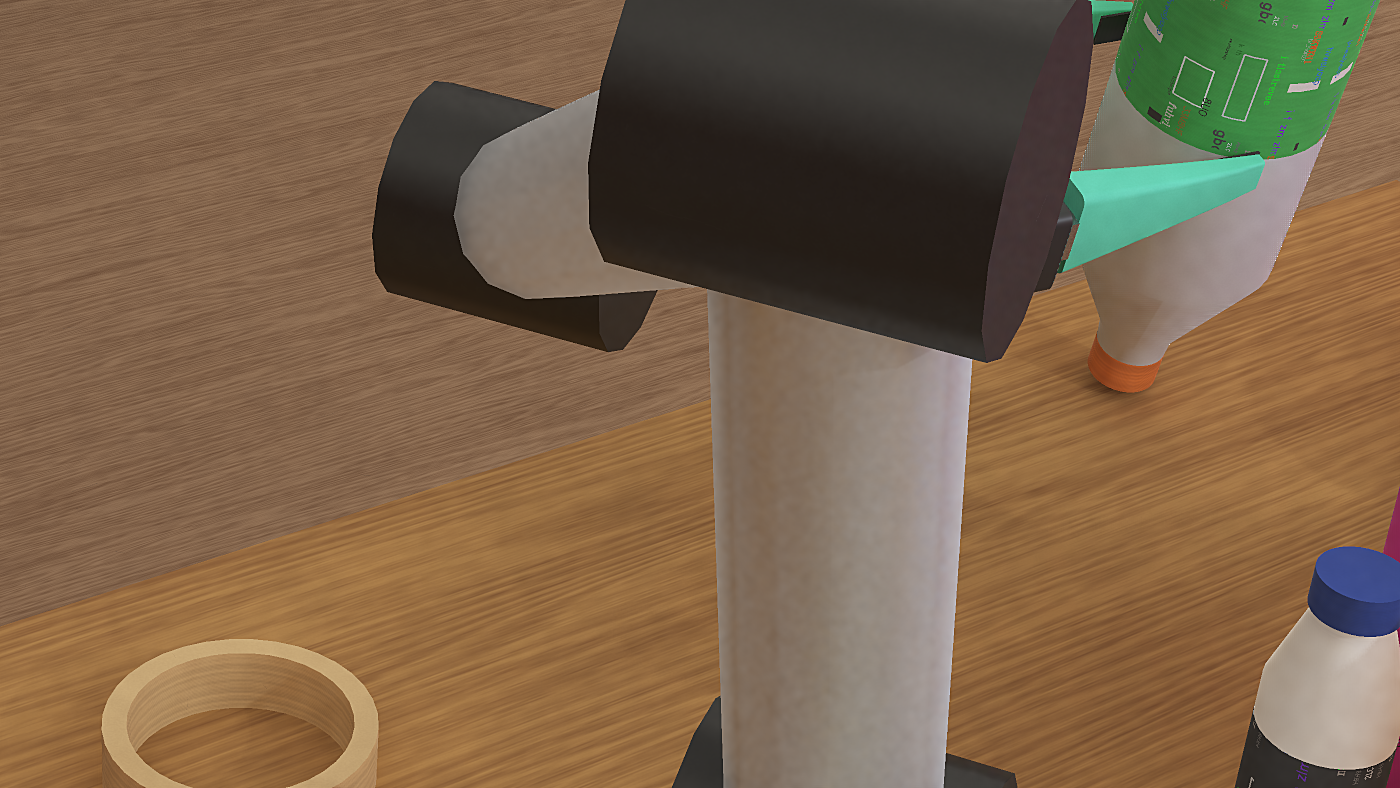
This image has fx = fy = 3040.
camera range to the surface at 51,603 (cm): 219.8
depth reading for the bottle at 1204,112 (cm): 115.7
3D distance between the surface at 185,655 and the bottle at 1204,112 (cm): 43.3
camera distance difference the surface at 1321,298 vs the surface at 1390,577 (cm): 45.3
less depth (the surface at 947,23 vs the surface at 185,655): surface at 947,23
